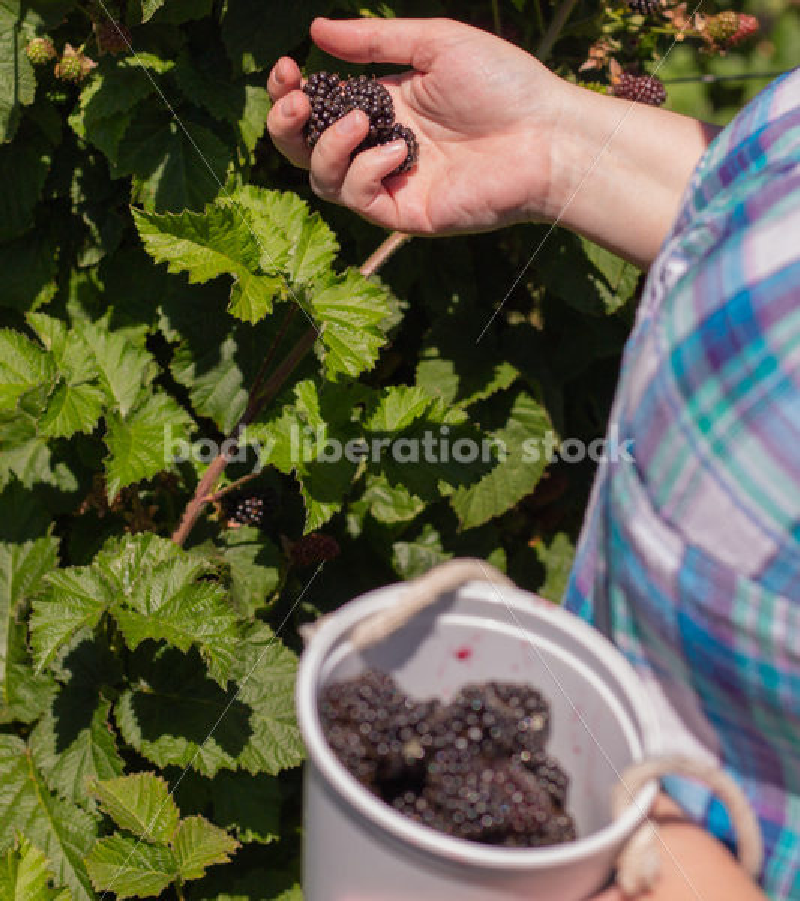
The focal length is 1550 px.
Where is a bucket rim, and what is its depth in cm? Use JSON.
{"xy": [437, 838], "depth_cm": 55.6}
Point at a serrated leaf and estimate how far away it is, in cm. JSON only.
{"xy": [206, 706], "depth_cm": 98.8}
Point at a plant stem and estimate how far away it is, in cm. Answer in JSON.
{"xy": [269, 394], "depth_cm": 93.5}
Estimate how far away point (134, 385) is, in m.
0.971
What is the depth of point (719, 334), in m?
0.611
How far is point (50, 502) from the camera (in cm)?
107.5
